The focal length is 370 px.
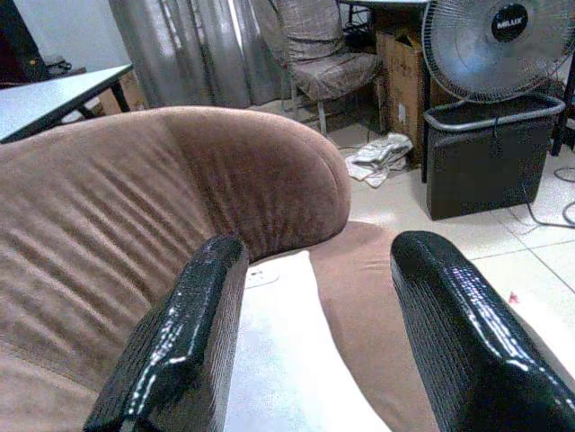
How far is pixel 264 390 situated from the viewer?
14.62 inches

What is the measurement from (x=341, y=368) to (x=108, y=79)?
1013 millimetres

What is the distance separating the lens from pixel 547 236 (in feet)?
3.835

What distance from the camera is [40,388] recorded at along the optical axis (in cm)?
41.8

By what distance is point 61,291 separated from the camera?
48.9 centimetres

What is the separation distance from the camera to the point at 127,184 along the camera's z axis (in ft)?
2.021

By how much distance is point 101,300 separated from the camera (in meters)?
0.527

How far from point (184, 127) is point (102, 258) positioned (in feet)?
0.936

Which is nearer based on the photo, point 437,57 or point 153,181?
point 153,181

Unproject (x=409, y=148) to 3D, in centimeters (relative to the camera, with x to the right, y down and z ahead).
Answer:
(52.2, -29.5, 162.9)

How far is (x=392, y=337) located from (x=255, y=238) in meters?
0.335

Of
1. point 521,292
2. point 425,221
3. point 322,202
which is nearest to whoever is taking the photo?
point 322,202

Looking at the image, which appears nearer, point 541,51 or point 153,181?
point 153,181

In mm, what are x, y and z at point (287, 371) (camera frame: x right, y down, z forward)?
(-4, 165, 391)

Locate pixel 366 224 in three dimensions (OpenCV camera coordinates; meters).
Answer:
(0.171, 0.021, 0.841)

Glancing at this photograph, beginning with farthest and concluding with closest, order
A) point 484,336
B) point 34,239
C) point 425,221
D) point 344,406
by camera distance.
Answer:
point 425,221
point 34,239
point 344,406
point 484,336

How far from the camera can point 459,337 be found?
6.5cm

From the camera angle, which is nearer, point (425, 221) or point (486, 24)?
point (486, 24)

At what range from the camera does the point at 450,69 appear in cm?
115.5

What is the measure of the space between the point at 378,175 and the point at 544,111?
2.124 ft

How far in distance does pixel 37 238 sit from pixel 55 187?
0.086 m

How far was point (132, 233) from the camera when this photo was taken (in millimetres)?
597

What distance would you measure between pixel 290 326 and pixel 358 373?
131mm
